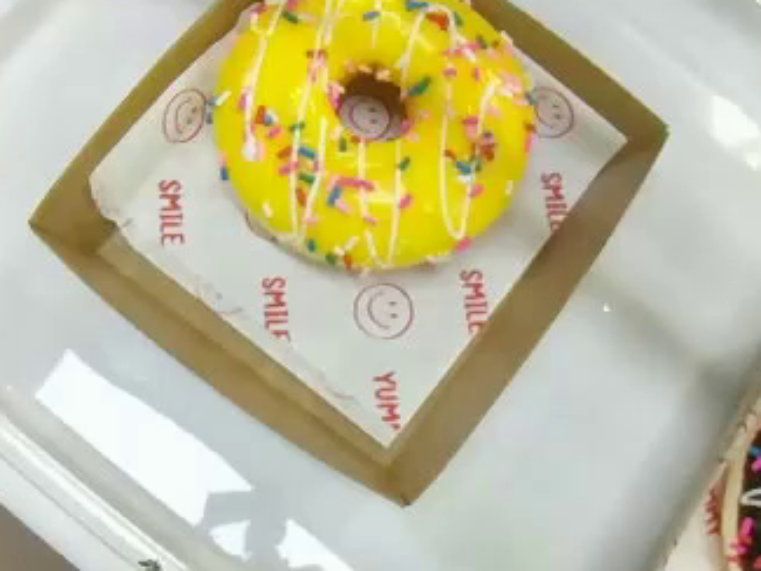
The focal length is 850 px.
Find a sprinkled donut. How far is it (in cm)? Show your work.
Position in the image: (375, 115)
Edge pixels: (235, 48), (509, 195)
Size in pixels = √((509 − 235)² + (195 − 48)²) = 311 px
Real size ≈ 8.9 cm
Distance from the camera = focal length × real size / size in pixels = 850 × 8.9 / 311 = 24.3 cm
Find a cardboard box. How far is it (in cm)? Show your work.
Position in the image: (69, 221)
Edge pixels: (171, 47), (541, 331)
Size in pixels = √((541 − 171)² + (331 − 47)²) = 466 px
Real size ≈ 13.5 cm
Distance from the camera = focal length × real size / size in pixels = 850 × 13.5 / 466 = 24.6 cm
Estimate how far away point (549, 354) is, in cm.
25.8
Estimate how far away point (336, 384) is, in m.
0.25
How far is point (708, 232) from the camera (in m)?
0.27
